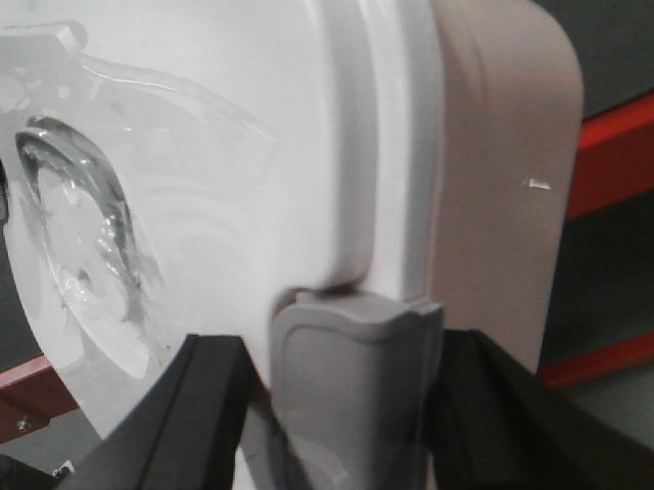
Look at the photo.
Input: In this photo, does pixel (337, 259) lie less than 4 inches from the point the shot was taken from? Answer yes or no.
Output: Yes.
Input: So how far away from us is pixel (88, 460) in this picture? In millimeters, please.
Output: 70 millimeters.
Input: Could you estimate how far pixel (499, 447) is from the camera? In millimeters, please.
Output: 75 millimeters.
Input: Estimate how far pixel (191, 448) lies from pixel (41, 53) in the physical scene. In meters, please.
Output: 0.130 meters.
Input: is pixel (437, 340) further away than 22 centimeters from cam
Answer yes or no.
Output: No.
